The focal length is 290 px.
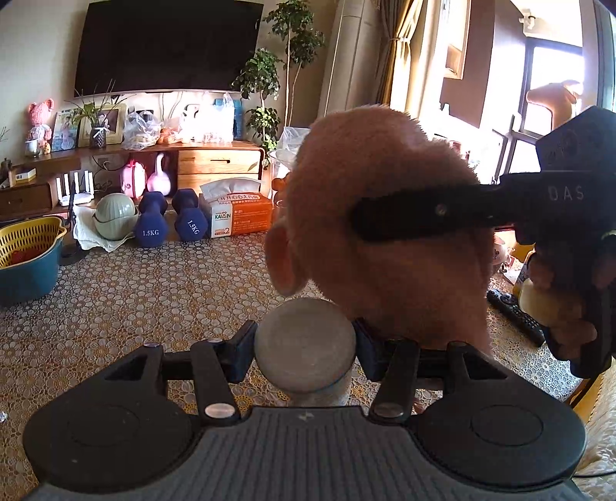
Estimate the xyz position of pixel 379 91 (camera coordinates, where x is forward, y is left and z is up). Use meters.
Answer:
(1.507, -0.449, 1.007)

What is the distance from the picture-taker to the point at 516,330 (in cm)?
40.8

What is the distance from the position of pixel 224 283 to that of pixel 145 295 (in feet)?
0.395

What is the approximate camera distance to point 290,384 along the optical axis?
110mm

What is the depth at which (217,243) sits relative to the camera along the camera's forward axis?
524 mm

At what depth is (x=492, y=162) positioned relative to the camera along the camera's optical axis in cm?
228.5

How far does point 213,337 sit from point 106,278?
215 millimetres

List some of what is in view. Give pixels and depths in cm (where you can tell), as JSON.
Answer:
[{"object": "green bowl", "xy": [115, 216], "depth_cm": 43.3}, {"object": "grey round-lidded container", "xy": [303, 335], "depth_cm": 12.2}, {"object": "orange tissue box", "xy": [238, 216], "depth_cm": 54.0}, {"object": "remote control", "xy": [515, 311]}, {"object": "blue tub", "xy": [27, 246]}, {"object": "lace-patterned tablecloth", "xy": [154, 300]}]

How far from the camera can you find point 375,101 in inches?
60.88

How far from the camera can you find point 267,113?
167.8cm

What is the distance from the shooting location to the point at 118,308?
0.322m

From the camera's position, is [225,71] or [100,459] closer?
[100,459]

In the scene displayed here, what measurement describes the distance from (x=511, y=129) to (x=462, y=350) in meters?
3.181

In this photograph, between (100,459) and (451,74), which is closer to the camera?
(100,459)

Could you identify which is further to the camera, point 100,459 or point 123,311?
point 123,311

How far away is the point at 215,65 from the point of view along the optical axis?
4.797ft

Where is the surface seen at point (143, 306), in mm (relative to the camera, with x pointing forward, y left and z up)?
(339, 216, -66)

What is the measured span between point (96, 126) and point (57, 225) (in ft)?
4.735
